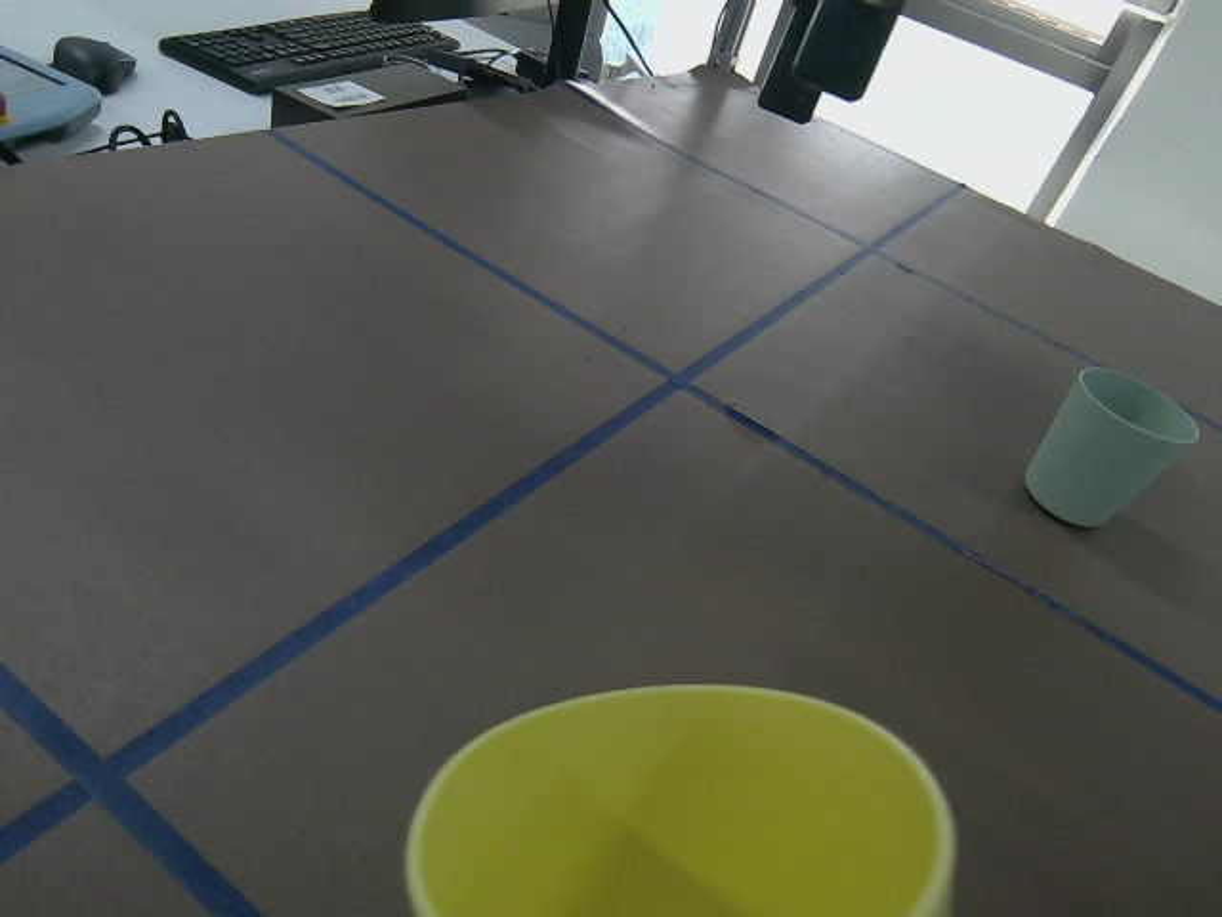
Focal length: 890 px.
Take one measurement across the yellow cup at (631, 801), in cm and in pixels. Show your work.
Real span ≈ 8.0 cm
Edges: (421, 801), (944, 801)
Apparent span = 944 − 421 = 523 px
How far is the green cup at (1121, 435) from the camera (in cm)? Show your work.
Real span ≈ 10.2 cm
Edges: (1069, 522), (1151, 386)
Apparent span = √((1151 − 1069)² + (522 − 386)²) = 159 px
Distance = focal length × real span ÷ apparent span = 890 × 10.2 ÷ 159 = 57.1 cm
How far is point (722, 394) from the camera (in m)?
0.582
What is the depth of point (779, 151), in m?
1.037
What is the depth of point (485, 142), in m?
0.804
